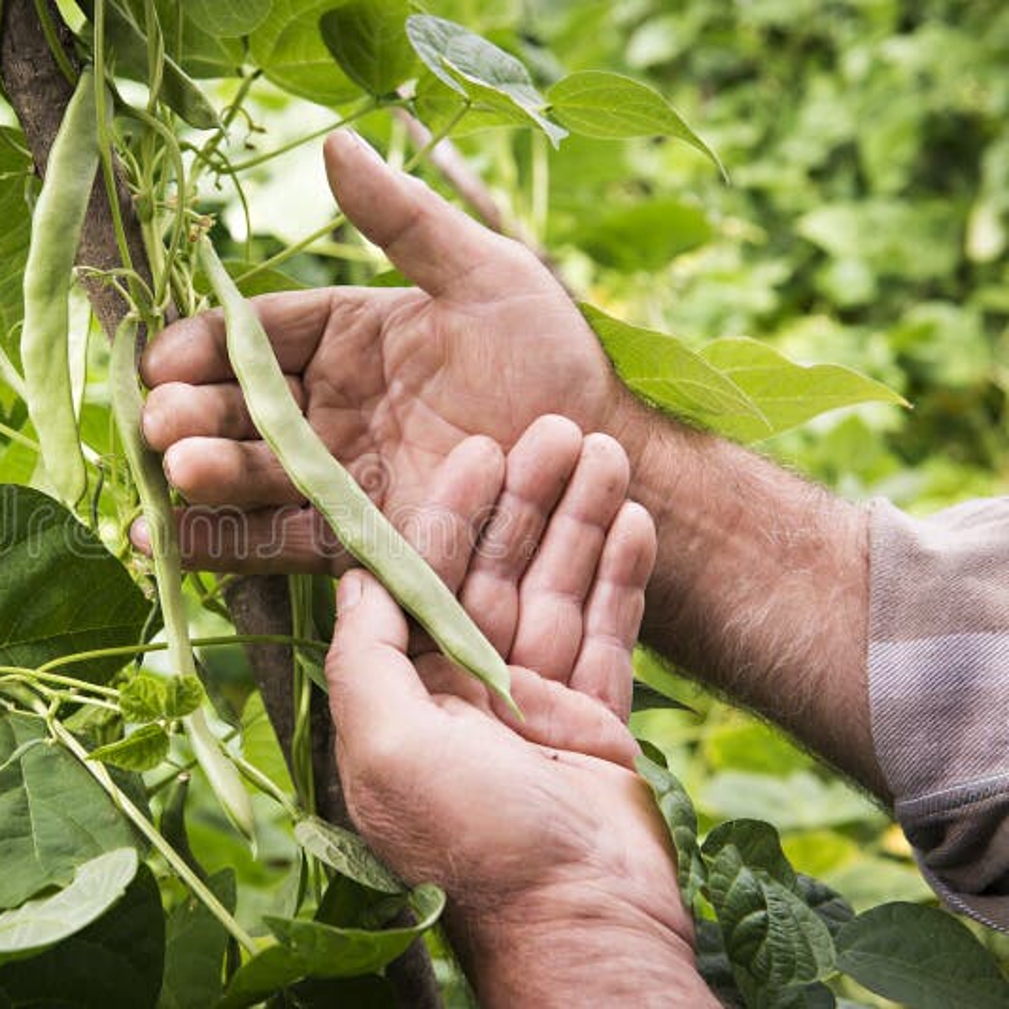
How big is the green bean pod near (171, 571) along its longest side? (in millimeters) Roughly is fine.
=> 181
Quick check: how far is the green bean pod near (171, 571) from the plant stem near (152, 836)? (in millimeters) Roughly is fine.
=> 94
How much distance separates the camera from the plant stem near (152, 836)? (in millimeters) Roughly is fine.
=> 669
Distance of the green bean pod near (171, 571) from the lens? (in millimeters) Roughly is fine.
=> 709
